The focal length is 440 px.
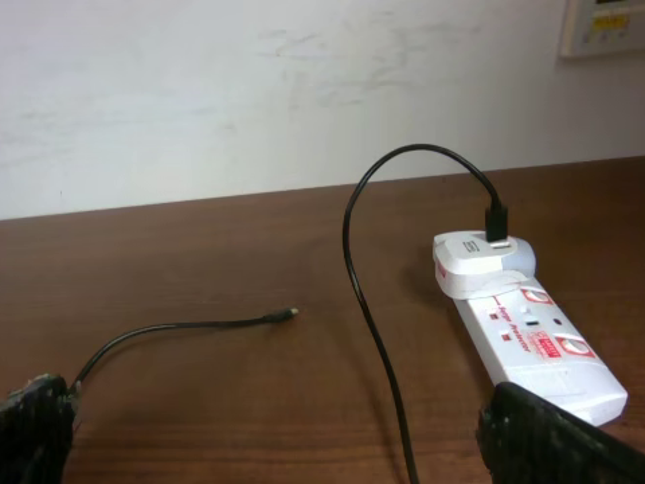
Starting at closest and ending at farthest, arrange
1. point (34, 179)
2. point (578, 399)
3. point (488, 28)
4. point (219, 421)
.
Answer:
point (578, 399)
point (219, 421)
point (488, 28)
point (34, 179)

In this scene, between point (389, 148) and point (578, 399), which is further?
point (389, 148)

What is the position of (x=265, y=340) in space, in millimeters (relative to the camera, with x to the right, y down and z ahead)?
(-48, 82, 358)

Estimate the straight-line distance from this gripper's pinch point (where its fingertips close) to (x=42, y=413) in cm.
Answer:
4.7

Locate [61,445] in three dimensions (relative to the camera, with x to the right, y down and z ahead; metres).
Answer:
(-0.055, 0.043, 0.086)

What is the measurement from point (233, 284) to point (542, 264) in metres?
0.295

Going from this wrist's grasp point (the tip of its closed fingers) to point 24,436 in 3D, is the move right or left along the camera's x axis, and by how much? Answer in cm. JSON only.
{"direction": "left", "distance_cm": 4.5}

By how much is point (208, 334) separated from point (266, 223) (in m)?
0.201

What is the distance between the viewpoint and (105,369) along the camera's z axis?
340 mm

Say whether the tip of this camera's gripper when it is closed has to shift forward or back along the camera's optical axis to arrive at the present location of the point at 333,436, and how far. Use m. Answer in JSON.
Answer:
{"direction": "forward", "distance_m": 0.185}

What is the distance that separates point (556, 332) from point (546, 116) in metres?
0.382

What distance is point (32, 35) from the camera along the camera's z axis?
0.504 m

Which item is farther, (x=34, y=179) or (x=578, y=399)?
(x=34, y=179)

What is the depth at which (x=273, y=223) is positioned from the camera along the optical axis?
1.770 feet

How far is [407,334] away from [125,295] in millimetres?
279

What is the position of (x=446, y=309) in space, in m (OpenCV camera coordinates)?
(0.104, 0.057, 0.379)

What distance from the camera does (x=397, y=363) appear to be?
331 millimetres

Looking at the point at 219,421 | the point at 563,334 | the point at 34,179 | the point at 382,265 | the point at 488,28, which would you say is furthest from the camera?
the point at 34,179

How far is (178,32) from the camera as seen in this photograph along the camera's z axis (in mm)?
518

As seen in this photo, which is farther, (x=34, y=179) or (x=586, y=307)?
(x=34, y=179)

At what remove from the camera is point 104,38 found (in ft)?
1.682

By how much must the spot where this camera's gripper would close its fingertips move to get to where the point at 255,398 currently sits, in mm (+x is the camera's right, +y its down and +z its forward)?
(-39, 77, 213)

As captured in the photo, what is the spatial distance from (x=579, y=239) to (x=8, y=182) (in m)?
0.728

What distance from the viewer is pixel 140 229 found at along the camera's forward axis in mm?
557

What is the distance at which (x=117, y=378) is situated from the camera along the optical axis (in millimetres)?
330

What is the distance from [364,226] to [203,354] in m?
0.249

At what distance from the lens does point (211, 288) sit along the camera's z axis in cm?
42.9
